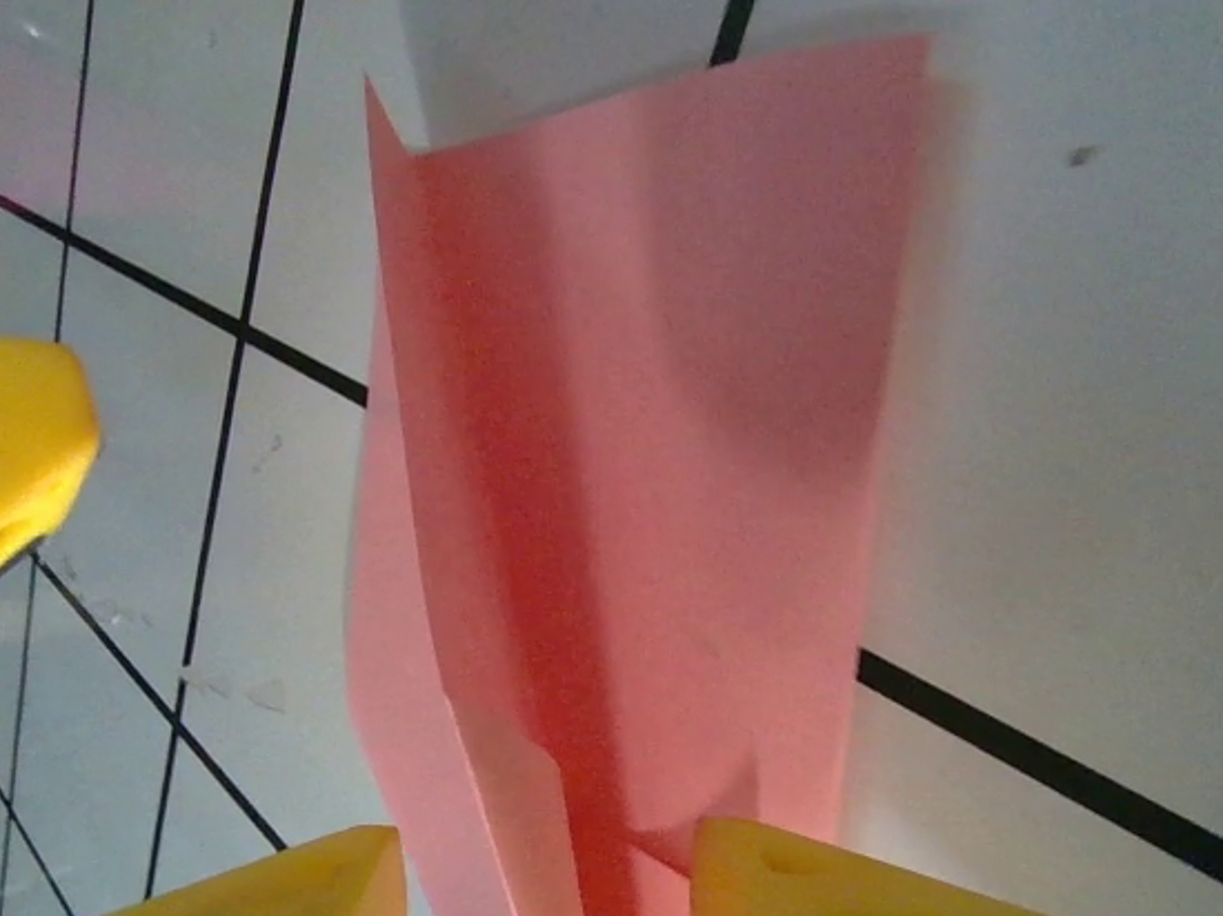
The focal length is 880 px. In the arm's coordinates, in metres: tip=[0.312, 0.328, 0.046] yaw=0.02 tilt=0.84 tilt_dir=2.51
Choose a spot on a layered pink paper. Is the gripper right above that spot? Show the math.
Layered pink paper: at (641, 287)
Spot straight below the gripper: (705, 798)
Offset right in the image ≈ -0.007 m
Offset up in the image ≈ 0.069 m
Image right, in the arm's axes = (cos(yaw), sin(yaw)) = (cos(0.02), sin(0.02)) = (1.000, 0.020)
Image up, in the arm's axes = (-sin(yaw), cos(yaw)) = (-0.020, 1.000)
Move = offset right * image right + offset up * image up = -0.007 * (1.000, 0.020) + 0.069 * (-0.020, 1.000) = (-0.008, 0.069) m
Goal = tip + move = (0.312, 0.328) + (-0.008, 0.069) = (0.304, 0.397) m
Distance to move = sqrt((-0.008)^2 + 0.069^2) = 0.069 m
Lined up (within 0.02 m)? 0.069 >= 0.02, so no
